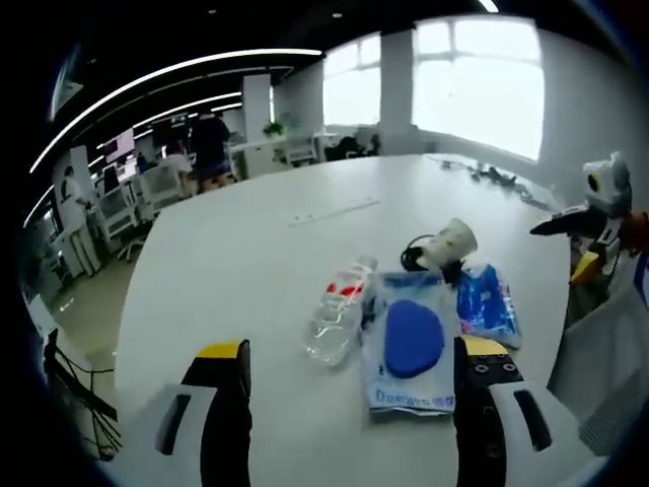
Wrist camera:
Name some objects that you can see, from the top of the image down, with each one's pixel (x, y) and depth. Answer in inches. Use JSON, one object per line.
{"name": "green potted plant", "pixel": [274, 129], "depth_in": 119.3}
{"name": "white office chair", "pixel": [299, 148], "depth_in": 118.7}
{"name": "white cylindrical container", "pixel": [456, 239], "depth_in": 12.5}
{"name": "black cable", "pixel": [409, 257], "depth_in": 15.3}
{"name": "blue and white packet", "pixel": [485, 303], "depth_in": 10.5}
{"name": "clear plastic bottle", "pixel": [332, 331], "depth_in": 9.6}
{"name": "blue and white packet", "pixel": [431, 393], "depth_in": 7.0}

